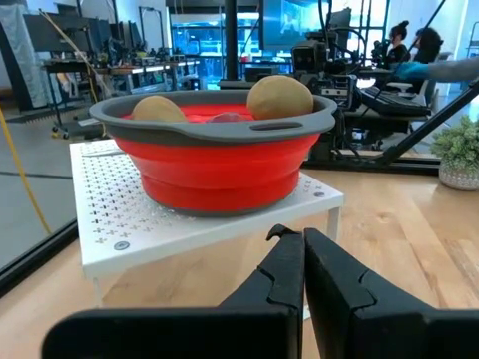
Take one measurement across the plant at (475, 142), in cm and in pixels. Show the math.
True span ≈ 10.8 cm
Edges: (472, 174), (478, 118)
Span in the image = √((478 - 472)² + (174 - 118)²) = 56 px
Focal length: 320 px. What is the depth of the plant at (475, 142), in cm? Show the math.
Depth = focal length × true span / span in the image = 320 × 10.8 / 56 = 61.7 cm
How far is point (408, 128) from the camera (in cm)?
107.3
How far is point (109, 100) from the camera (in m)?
0.28
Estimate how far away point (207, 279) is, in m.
0.39
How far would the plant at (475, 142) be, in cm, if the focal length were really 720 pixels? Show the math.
Depth = focal length × true span / span in the image = 720 × 10.8 / 56 = 138.9 cm
